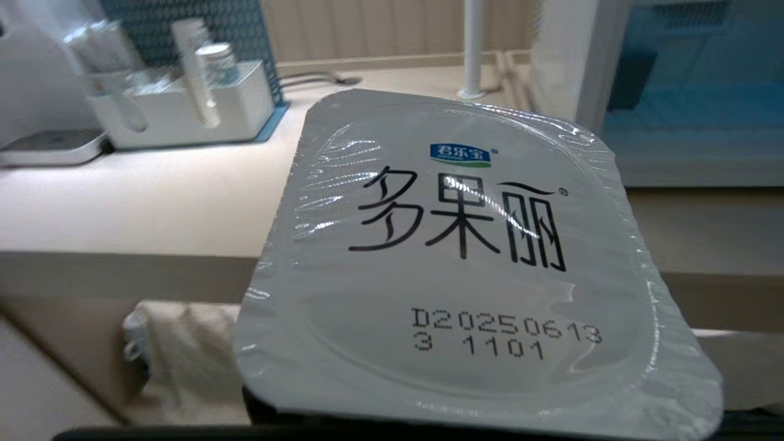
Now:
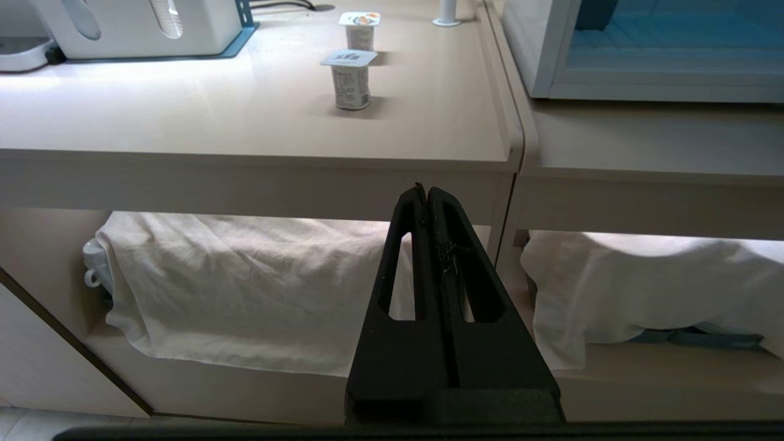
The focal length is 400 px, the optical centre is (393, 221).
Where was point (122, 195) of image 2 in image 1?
[161, 288]
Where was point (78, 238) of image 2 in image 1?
[120, 312]
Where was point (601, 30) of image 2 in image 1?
[631, 109]
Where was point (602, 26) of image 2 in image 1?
[632, 105]
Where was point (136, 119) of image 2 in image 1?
[177, 213]
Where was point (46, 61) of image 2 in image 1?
[99, 152]
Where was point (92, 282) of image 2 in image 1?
[130, 355]
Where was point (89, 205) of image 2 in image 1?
[131, 296]
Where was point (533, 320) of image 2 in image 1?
hidden
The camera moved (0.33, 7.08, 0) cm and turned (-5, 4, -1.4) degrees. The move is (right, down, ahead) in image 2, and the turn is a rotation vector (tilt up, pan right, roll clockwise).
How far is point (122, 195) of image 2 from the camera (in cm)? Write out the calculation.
Same point in image 1: (161, 288)
Lens distortion: small
Corrected for the turn = (161, 288) rotated by (5, -4, 1.4) degrees = (124, 249)
Shift in y = 249 − 195 = 54 px
Pixels from centre = 249 − 221 = 28 px
Depth = (focal length × move down − pixels from centre × move ahead) ÷ shift = (400 × 7.08 − 28 × 0) ÷ 54 = (2832 − 0) ÷ 54 = 2832 ÷ 54 = 52.4 cm
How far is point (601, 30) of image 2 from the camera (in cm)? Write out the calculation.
Same point in image 1: (631, 109)
Lens distortion: small
Corrected for the turn = (631, 109) rotated by (5, -4, 1.4) degrees = (604, 81)
Shift in y = 81 − 30 = 51 px
Pixels from centre = 81 − 221 = -140 px
Depth = (focal length × move down − pixels from centre × move ahead) ÷ shift = (400 × 7.08 − (-140) × 0) ÷ 51 = (2832 − 0) ÷ 51 = 2832 ÷ 51 = 55.5 cm
